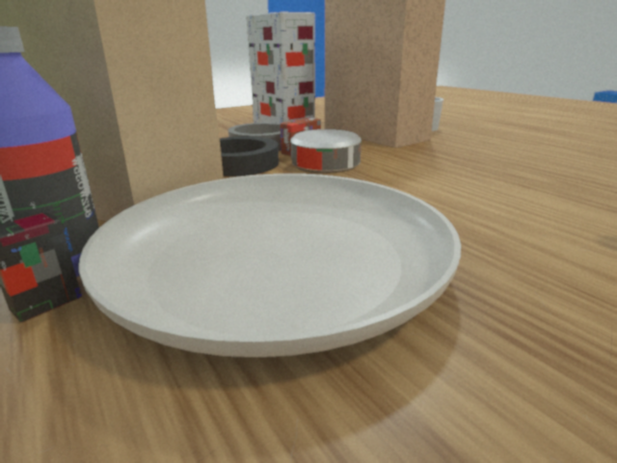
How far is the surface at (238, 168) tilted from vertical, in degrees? About 0°
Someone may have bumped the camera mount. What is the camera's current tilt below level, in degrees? About 25°
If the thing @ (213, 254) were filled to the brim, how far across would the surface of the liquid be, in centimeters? About 23.0 centimetres
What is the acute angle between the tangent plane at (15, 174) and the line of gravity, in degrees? About 0°
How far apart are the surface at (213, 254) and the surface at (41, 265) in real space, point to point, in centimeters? About 10.4 centimetres
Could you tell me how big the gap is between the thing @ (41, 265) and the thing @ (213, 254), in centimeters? About 0.6 centimetres
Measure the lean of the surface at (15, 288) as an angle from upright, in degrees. About 0°
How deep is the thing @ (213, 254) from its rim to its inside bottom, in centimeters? About 2.4 centimetres
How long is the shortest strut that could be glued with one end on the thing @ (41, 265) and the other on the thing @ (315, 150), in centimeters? About 28.8 centimetres
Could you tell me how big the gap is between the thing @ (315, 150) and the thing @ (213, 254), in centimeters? About 9.5 centimetres
